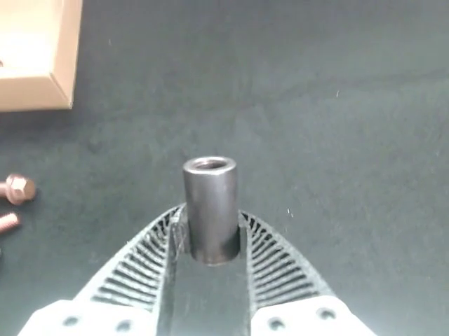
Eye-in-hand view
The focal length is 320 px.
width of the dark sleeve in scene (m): 0.019
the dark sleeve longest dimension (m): 0.040
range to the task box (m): 0.292
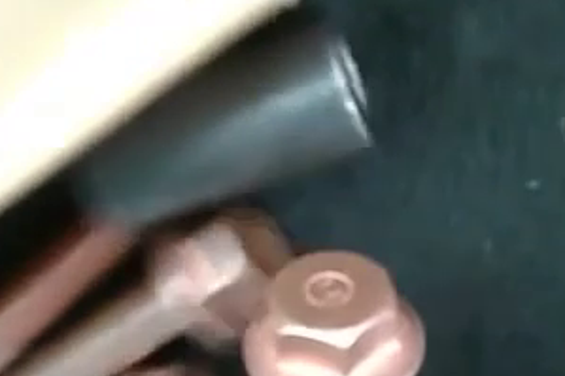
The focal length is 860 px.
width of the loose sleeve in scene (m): 0.018
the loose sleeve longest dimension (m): 0.042
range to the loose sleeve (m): 0.116
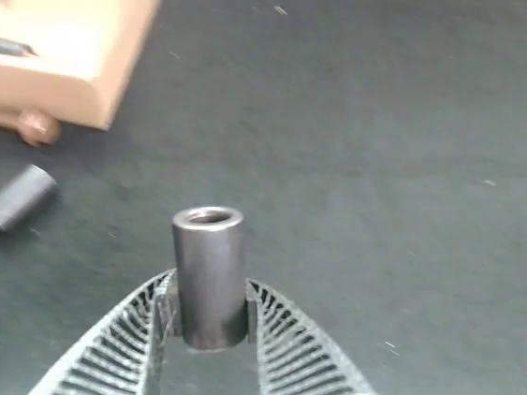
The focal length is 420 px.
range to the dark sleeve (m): 0.110
